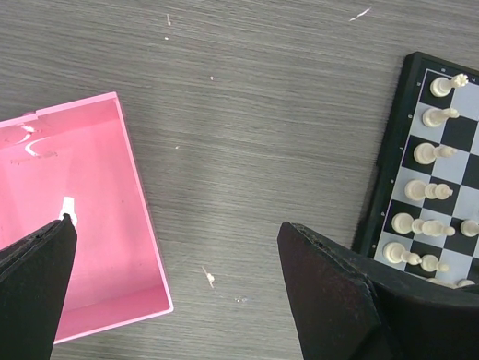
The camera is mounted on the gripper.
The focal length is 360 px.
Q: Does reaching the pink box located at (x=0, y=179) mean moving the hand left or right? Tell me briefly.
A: Left, judging by the image.
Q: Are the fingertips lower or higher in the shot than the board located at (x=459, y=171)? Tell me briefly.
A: In the shot, the fingertips appear lower than the board located at (x=459, y=171).
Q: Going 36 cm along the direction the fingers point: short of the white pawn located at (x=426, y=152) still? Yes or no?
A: No.
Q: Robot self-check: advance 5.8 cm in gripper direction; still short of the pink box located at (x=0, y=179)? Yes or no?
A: Yes.
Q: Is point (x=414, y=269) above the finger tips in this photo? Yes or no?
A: No.
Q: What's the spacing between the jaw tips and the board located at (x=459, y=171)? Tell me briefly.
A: approx 32.6 cm
